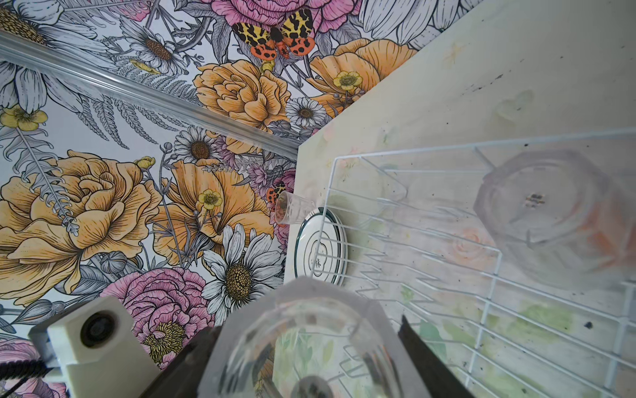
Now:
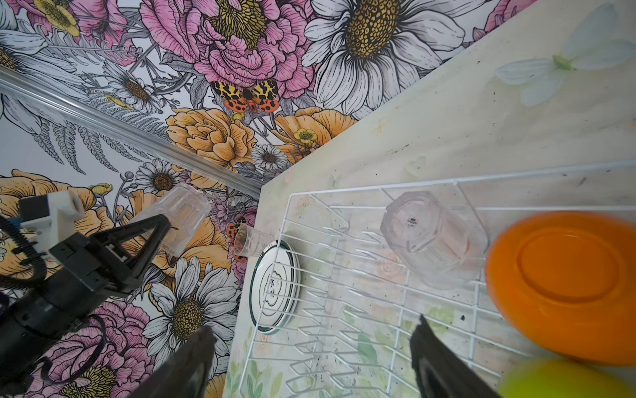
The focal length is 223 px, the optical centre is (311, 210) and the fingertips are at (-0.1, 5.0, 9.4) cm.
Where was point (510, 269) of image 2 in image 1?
out of view
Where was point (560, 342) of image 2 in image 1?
out of view
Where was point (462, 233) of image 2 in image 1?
[628, 218]
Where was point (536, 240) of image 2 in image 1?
out of view
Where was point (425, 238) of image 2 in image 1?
[563, 227]
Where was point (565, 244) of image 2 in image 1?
out of view
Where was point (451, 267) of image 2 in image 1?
[595, 265]
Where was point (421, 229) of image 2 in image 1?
[554, 212]
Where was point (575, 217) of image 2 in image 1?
out of view
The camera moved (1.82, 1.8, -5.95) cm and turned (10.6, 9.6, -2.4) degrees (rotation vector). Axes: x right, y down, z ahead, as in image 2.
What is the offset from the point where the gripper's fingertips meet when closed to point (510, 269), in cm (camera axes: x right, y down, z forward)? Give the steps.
Match in image 1: out of view, so can't triangulate
Depth by eye ~ 18.8 cm
Right of the camera ~ 16.8 cm
Down from the camera ~ 4.6 cm
From the fingertips = (right, down, depth) - fingertips = (16.8, 4.6, 18.8) - (-0.1, 5.0, 9.4) = (16.9, -0.4, 9.4) cm
Between the fingers? no
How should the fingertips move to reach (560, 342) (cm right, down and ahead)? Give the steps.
Match in image 1: out of view, so can't triangulate
Depth by eye ~ 16.8 cm
Right of the camera ~ 18.9 cm
Down from the camera ~ 9.3 cm
From the fingertips = (right, down, depth) - fingertips = (18.9, 9.3, 16.8) - (-0.1, 5.0, 9.4) = (19.0, 4.3, 7.4) cm
Between the fingers? no
